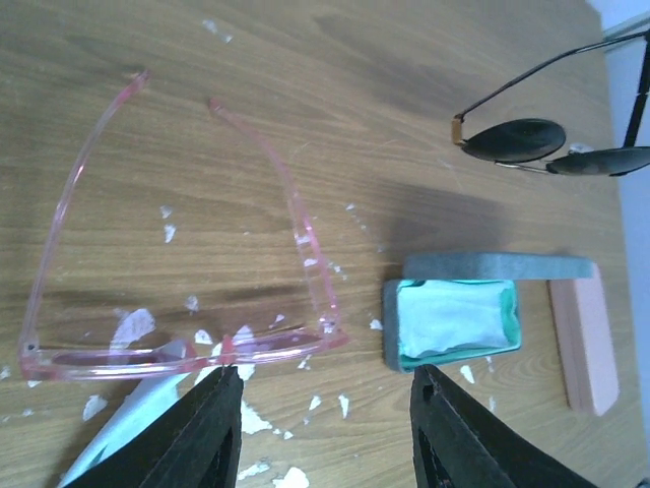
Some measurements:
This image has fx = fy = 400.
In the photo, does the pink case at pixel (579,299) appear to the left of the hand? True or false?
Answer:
False.
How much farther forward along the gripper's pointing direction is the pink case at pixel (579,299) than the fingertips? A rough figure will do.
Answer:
Roughly 282 mm.
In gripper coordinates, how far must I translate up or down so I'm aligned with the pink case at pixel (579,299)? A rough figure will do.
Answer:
Down 156 mm.
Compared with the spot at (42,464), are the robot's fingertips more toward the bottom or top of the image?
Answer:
Top.
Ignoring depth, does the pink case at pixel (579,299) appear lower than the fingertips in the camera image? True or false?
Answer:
False.
